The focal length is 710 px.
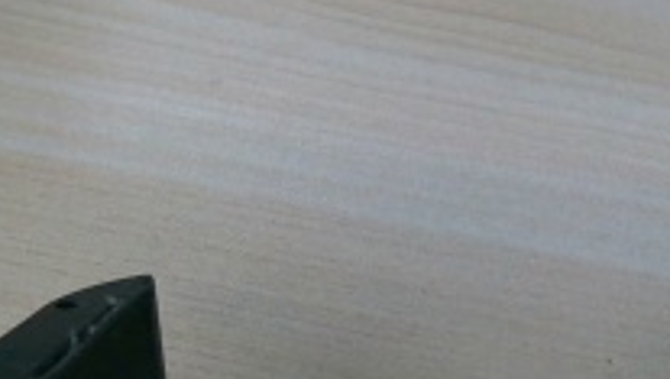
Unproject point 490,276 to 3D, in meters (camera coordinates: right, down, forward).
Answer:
(0.027, 0.015, 0.121)

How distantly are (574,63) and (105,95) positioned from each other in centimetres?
9.4

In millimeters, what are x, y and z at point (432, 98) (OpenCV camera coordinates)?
(19, -18, 139)

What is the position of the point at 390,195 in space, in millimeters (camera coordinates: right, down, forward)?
(10, 1, 131)

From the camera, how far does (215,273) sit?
5.15 inches

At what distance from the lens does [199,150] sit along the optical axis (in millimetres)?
143

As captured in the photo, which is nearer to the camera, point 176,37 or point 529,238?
point 529,238

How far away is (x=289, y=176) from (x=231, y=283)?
2.3cm

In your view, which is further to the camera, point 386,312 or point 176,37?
point 176,37

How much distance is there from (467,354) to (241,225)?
48 mm

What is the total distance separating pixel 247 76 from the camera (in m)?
0.148

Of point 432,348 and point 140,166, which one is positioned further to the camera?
point 140,166

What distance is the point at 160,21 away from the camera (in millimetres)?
158

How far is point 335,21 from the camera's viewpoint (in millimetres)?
151

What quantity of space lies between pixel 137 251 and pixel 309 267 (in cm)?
3.2

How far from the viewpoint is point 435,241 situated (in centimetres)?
12.6

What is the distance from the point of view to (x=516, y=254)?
0.400 ft

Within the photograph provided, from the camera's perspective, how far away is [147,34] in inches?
6.19

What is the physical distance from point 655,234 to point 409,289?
45mm

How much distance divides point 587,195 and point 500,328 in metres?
0.030

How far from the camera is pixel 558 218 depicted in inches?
4.85
